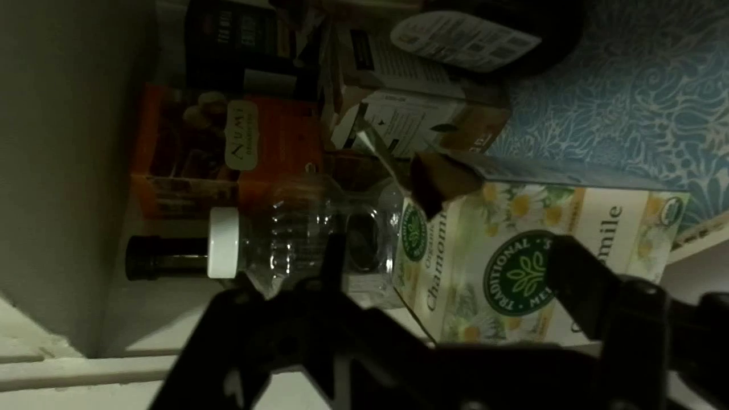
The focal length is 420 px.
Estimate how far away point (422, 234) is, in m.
0.198
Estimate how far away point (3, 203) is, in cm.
16.1
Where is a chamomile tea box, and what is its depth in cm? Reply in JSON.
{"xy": [507, 273], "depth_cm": 17.1}
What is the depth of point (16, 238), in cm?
17.2
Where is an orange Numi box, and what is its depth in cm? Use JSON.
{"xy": [279, 142], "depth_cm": 31.9}
